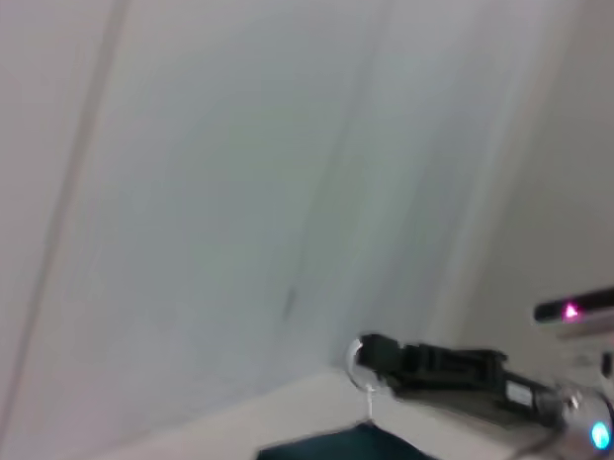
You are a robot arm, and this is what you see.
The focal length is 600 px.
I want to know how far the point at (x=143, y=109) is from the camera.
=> Close to 436 millimetres.
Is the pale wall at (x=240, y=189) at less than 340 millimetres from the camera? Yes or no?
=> No.
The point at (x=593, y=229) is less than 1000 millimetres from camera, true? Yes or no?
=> No.
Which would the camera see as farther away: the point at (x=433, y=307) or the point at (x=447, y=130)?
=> The more distant is the point at (x=433, y=307).
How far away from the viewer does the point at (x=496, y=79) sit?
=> 1098 millimetres or so.
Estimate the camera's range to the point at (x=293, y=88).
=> Roughly 584 millimetres from the viewpoint.
